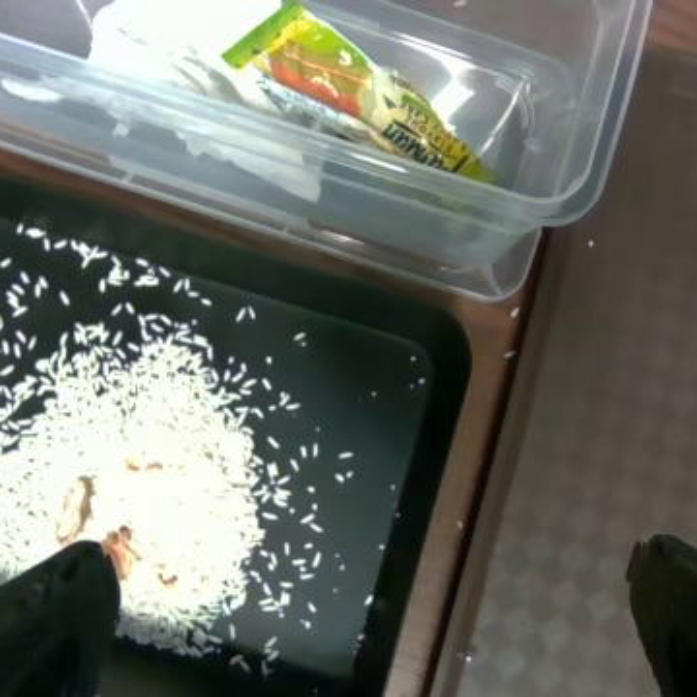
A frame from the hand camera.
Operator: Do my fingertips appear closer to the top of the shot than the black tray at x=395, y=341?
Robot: no
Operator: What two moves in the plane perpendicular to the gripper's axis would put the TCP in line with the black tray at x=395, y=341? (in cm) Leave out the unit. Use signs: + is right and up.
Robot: 1.3, -6.1
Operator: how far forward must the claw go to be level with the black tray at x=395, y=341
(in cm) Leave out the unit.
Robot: 20.9
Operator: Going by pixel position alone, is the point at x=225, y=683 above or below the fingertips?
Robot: below
